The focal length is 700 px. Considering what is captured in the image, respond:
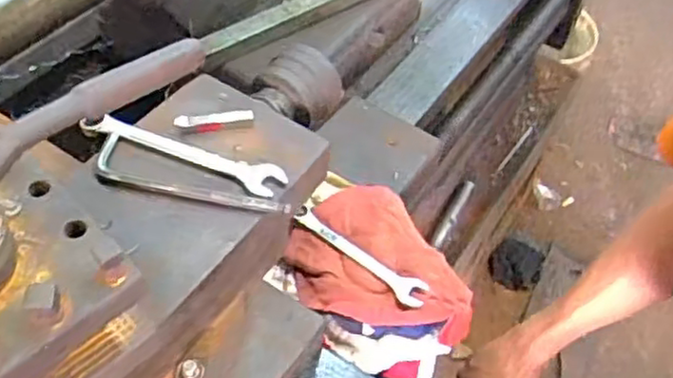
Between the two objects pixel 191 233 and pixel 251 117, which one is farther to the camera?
pixel 251 117

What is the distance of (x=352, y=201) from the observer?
2.253ft

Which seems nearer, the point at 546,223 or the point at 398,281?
the point at 398,281

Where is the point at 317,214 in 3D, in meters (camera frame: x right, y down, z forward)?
(-0.018, 0.025, 0.679)

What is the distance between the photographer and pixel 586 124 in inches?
84.25

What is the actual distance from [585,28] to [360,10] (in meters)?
1.38

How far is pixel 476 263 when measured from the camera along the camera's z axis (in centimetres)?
171.0

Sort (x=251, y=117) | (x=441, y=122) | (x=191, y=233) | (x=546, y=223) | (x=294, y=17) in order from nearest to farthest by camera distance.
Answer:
(x=191, y=233)
(x=251, y=117)
(x=294, y=17)
(x=441, y=122)
(x=546, y=223)

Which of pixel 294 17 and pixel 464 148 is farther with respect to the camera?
pixel 464 148

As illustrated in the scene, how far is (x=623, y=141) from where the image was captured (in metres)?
2.09

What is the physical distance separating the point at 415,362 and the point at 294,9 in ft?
1.35

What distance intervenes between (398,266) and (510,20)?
59.4cm

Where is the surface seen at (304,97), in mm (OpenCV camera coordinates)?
(-27, -78, 591)

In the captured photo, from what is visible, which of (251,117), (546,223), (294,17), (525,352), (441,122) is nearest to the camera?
(251,117)

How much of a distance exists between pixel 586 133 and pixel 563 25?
81.0cm

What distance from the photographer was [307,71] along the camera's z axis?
0.60 meters

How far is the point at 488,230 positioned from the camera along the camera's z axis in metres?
1.74

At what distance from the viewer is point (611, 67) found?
233.7 centimetres

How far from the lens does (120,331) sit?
41.6 cm

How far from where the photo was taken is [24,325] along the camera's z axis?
0.35 metres

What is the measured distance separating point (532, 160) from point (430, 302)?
3.048 feet

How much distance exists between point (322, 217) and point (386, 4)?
0.32 m

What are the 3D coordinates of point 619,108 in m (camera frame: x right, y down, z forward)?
(0.888, -0.252, 2.191)
